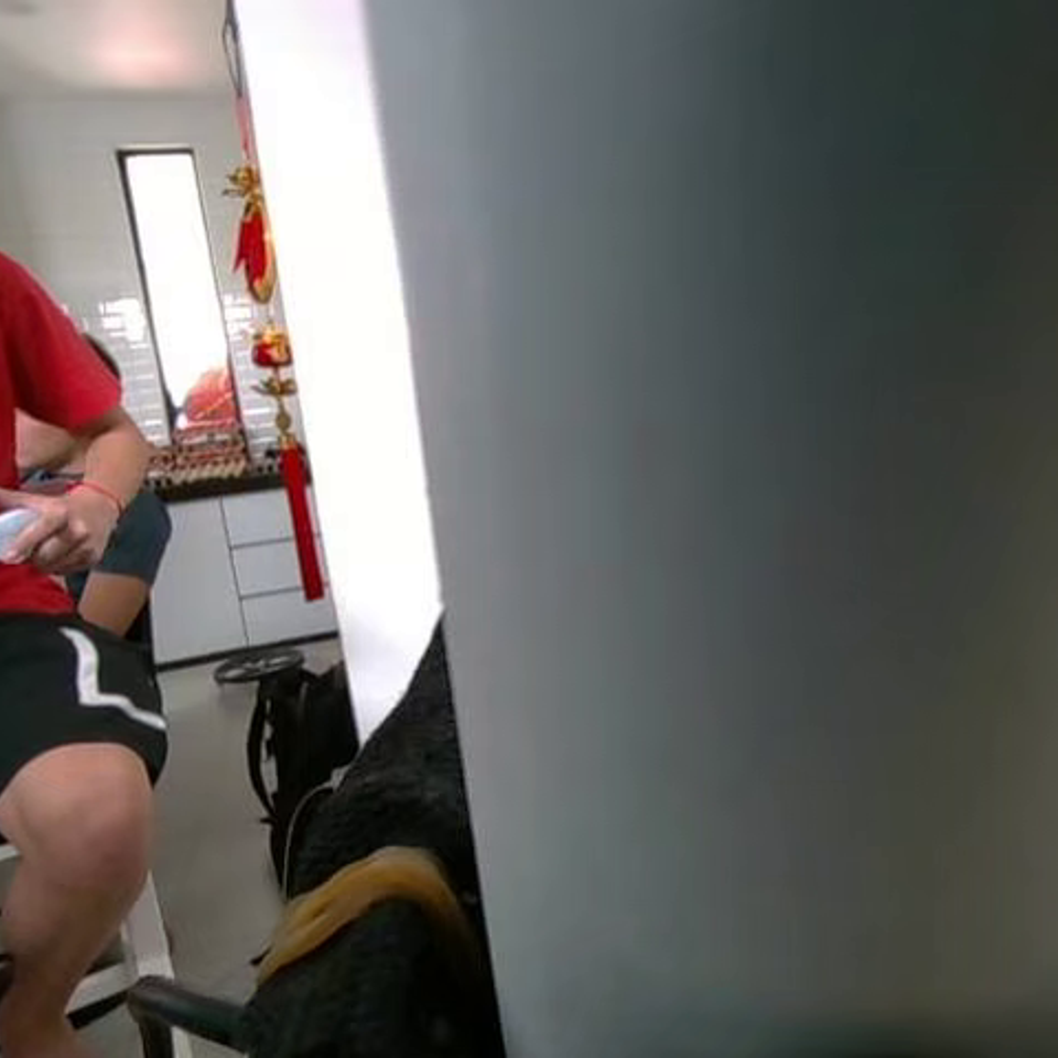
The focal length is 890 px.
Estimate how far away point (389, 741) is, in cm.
7.9
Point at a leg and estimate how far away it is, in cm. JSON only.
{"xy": [76, 810], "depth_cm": 84.2}
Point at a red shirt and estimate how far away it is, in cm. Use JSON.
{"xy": [3, 347], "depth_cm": 96.4}
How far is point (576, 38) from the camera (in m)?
0.054
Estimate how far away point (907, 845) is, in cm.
7.0
